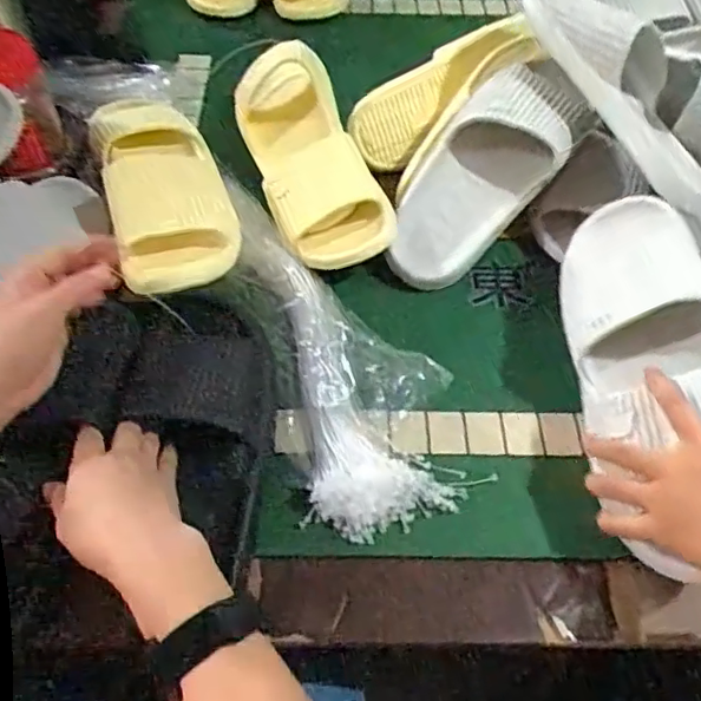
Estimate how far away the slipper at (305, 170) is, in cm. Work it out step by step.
Edge pixels: (260, 55), (361, 263)
Actual size parallel to the image plane ≈ 22.7 cm
Size in the image = √((361 - 260)² + (263 - 55)²) = 231 px
Focal length ≈ 690 px
Depth = focal length × actual size / size in the image = 690 × 22.7 / 231 = 67.8 cm
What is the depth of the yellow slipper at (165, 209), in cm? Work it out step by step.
Edge pixels: (144, 101), (188, 289)
Actual size parallel to the image plane ≈ 18.2 cm
Size in the image = √((188 - 144)² + (289 - 101)²) = 193 px
Depth = focal length × actual size / size in the image = 690 × 18.2 / 193 = 65.1 cm
